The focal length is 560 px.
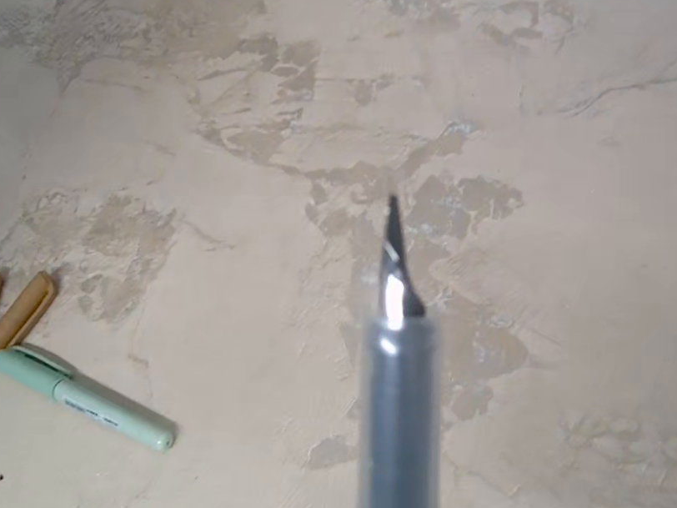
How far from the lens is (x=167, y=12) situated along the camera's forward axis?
49.7 centimetres

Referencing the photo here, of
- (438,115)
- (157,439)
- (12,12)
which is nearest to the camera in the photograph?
(157,439)

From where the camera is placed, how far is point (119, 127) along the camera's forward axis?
1.454 feet

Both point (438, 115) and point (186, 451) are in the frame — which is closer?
point (186, 451)

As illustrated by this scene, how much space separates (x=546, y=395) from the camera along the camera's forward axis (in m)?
0.248

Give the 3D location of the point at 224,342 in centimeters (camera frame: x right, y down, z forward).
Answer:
(-6.2, 4.7, 32.0)

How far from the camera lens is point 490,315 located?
27.5 cm

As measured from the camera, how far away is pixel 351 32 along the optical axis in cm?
41.1

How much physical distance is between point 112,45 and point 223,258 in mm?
250

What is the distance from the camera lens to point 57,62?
51.4cm

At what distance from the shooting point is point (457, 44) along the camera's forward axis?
37.1 centimetres

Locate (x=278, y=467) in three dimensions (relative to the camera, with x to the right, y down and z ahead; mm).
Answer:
(-28, 98, 275)

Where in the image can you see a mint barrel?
(395, 455)

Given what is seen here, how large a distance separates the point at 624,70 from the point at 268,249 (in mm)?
229

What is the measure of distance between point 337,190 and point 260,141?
74mm

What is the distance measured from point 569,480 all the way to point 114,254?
30.0 centimetres

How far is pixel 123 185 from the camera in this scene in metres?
0.410

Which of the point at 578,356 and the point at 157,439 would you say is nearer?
the point at 578,356
